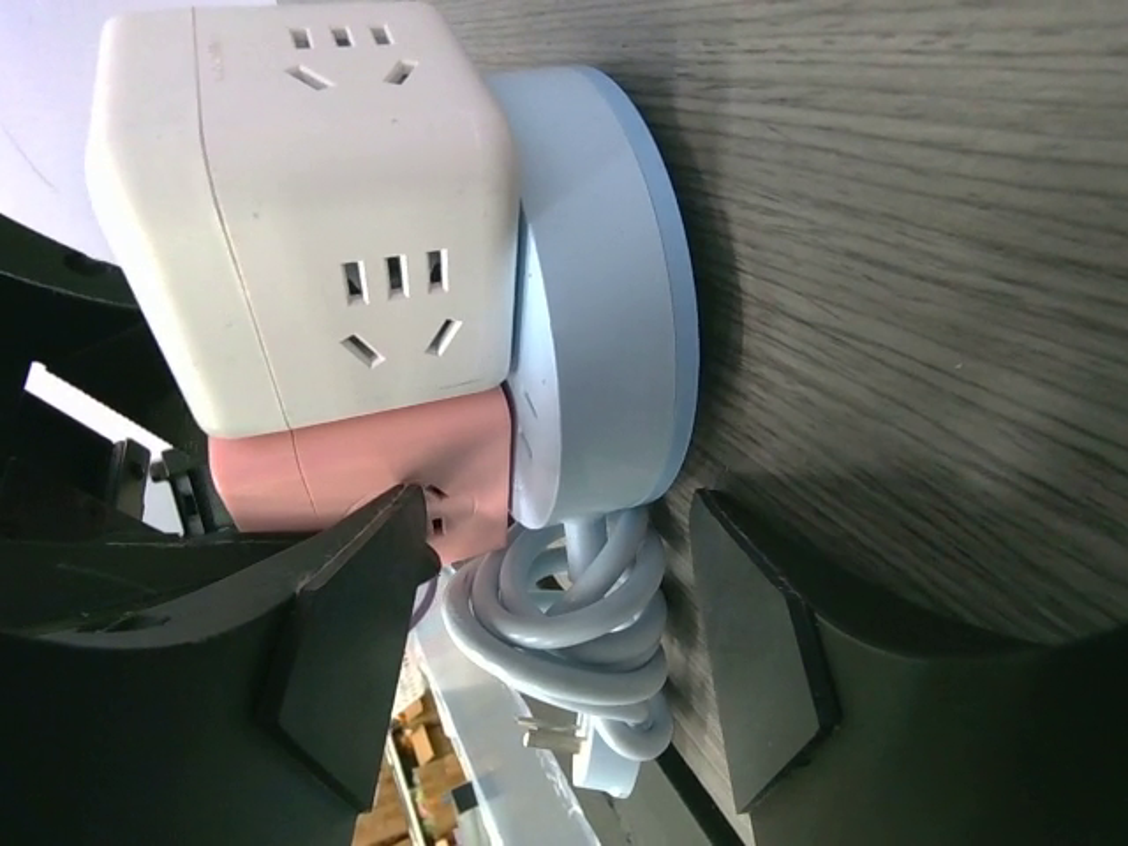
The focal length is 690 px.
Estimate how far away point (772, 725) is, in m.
0.093
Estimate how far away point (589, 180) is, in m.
0.112
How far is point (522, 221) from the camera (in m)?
0.112
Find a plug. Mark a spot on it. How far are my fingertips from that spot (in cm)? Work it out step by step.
Where the fingertips would meet: at (553, 505), depth ≈ 14.9 cm
Plug: at (304, 166), depth ≈ 9.2 cm
Forward = object depth − fingertip depth = 9.2 − 14.9 = -5.7 cm
Right of the fingertips ≈ -3.3 cm
Down from the fingertips ≈ -5.2 cm
Total distance = √(forward² + right² + down²) = √((-5.7)² + (-3.3)² + (-5.2)²) = 8.4 cm
